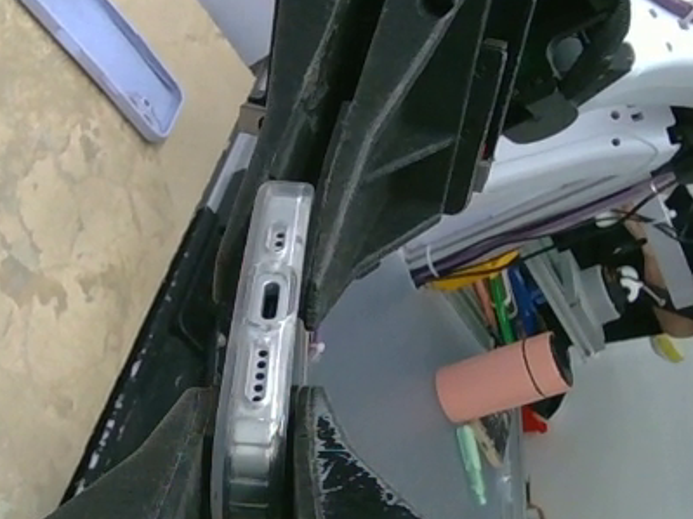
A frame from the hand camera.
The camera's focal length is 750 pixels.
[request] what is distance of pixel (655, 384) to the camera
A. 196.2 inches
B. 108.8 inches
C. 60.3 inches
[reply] B
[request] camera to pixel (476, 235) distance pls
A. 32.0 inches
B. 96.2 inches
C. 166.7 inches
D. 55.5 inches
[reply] A
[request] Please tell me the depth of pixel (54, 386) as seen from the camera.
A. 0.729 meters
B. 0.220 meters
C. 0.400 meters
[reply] C
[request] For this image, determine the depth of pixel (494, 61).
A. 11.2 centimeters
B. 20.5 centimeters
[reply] B
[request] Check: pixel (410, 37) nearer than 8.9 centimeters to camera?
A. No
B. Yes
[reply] A
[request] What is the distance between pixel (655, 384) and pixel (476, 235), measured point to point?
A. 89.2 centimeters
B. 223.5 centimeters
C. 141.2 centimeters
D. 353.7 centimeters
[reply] B
